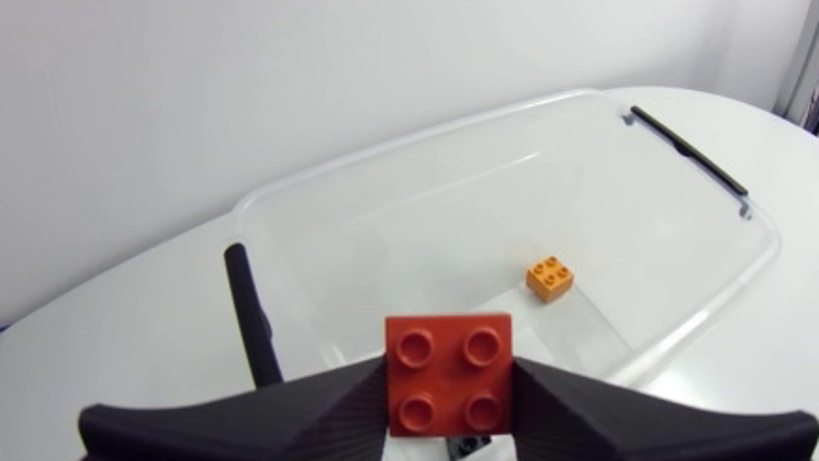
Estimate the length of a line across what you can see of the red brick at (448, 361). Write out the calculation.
True size ~ 3.1 cm
Edges: (448, 314), (448, 437)
Apparent size = 437 - 314 = 123 px
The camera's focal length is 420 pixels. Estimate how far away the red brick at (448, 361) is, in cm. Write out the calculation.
Depth = focal length * true size / apparent size = 420 * 3.1 / 123 = 10.6 cm
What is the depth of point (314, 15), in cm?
38.4
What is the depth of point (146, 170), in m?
0.389
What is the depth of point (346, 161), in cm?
23.7
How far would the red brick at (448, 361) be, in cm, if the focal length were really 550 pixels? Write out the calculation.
Depth = focal length * true size / apparent size = 550 * 3.1 / 123 = 13.9 cm
